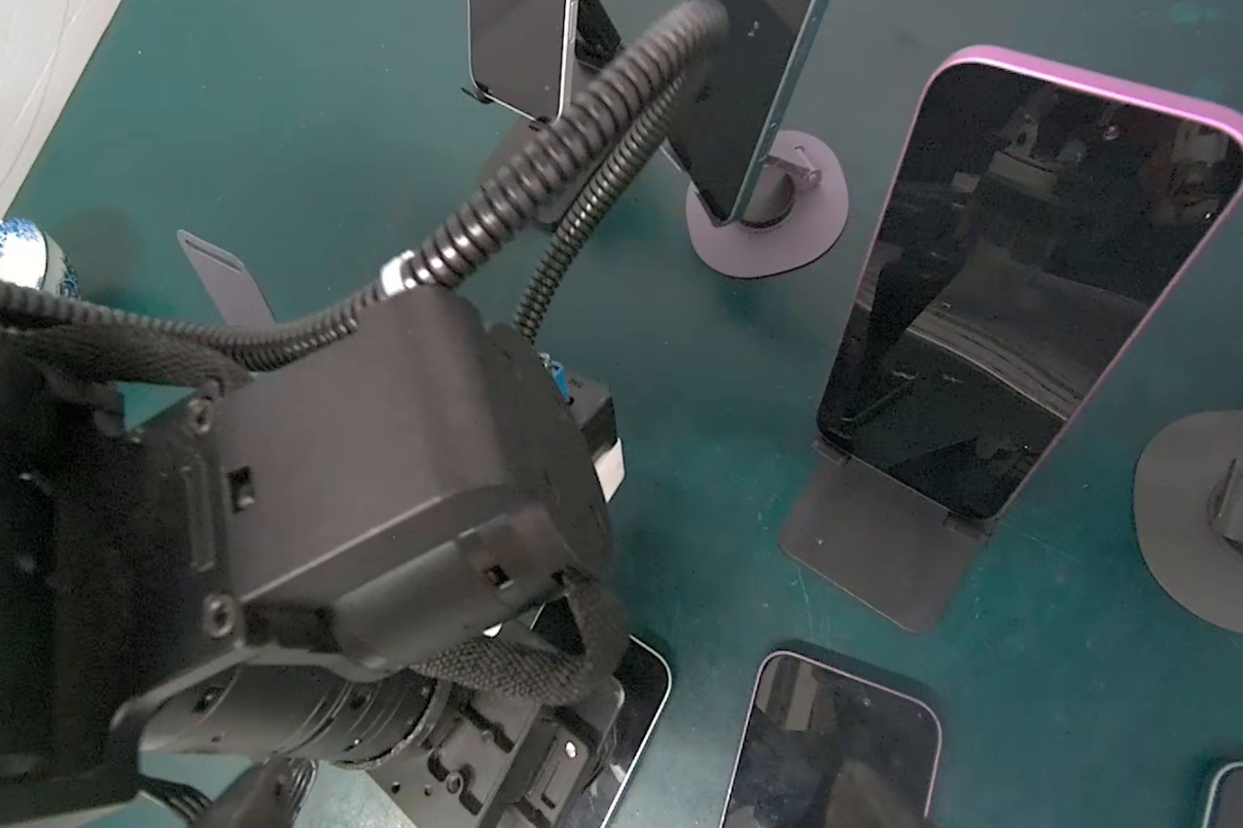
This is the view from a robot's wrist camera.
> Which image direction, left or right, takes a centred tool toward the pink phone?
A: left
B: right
B: right
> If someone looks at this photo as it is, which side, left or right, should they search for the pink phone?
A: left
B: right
B: right
